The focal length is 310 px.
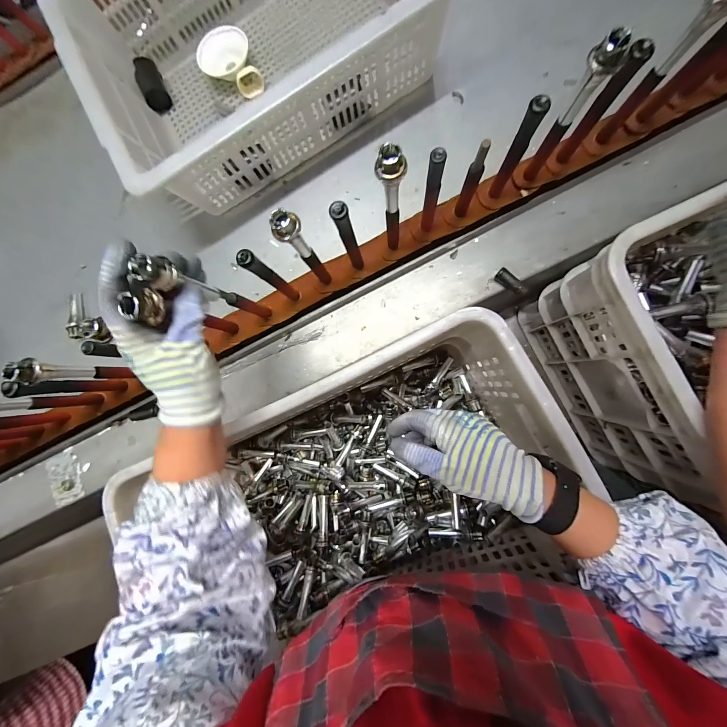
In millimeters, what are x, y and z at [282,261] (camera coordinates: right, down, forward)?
(-130, -163, 486)

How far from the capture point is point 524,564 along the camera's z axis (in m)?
0.401

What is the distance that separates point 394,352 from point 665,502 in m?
0.281

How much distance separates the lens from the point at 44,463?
52.3 centimetres

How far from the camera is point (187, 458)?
27.5 centimetres

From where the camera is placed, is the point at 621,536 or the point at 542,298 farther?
the point at 542,298

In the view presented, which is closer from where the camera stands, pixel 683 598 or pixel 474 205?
pixel 683 598

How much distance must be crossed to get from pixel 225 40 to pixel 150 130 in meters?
0.197

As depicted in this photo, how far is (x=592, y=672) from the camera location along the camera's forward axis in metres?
0.191

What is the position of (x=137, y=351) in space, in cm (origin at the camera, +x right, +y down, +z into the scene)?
(-18.0, -0.9, 24.3)

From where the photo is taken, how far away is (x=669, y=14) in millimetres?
471

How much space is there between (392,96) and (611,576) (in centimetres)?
65.0

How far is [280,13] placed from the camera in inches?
21.38

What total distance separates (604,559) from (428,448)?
164 mm

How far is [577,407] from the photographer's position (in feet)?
1.829

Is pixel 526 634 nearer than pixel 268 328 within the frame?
Yes

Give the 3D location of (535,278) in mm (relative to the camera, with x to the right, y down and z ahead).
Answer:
(302, -149, 536)

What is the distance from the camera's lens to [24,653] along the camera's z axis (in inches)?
31.93

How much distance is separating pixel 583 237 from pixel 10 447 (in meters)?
0.970

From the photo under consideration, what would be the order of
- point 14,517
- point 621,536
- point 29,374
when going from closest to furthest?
point 621,536
point 29,374
point 14,517

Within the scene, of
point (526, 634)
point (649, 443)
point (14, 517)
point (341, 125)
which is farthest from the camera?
point (14, 517)

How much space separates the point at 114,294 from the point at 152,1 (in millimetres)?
617

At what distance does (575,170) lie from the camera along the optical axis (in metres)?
0.434
